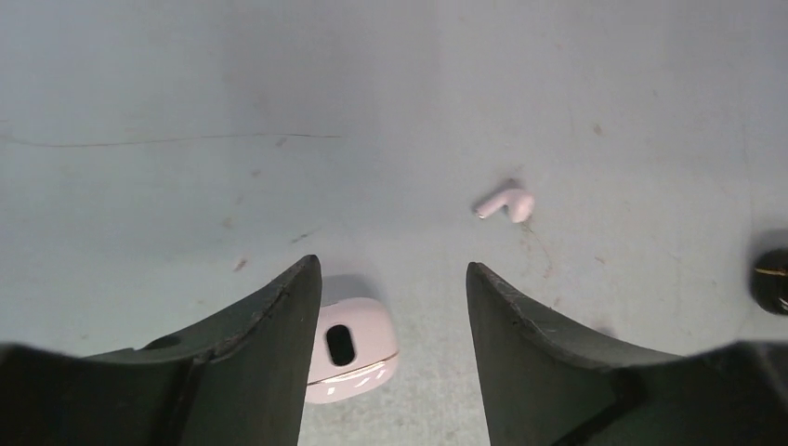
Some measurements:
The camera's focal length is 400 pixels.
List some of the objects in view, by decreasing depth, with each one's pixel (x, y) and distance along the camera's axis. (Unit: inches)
pink wireless earbud: [519, 204], 8.4 in
pink earbud case: [355, 351], 7.5 in

